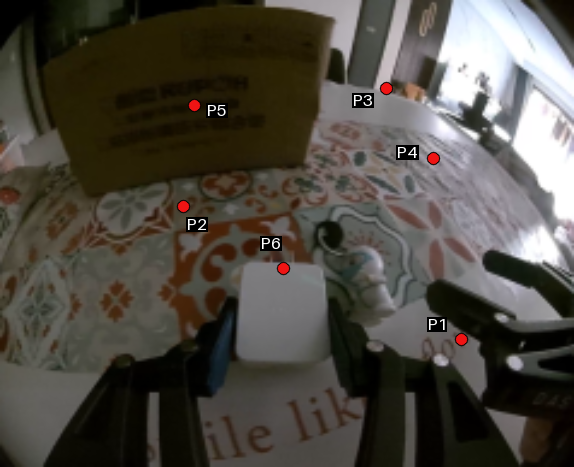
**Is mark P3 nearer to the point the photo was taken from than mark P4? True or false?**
False.

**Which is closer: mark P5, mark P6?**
Mark P6.

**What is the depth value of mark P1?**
4.9 inches.

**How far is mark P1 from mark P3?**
115.2 inches.

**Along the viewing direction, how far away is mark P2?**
6.8 inches.

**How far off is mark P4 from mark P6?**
13.9 inches.

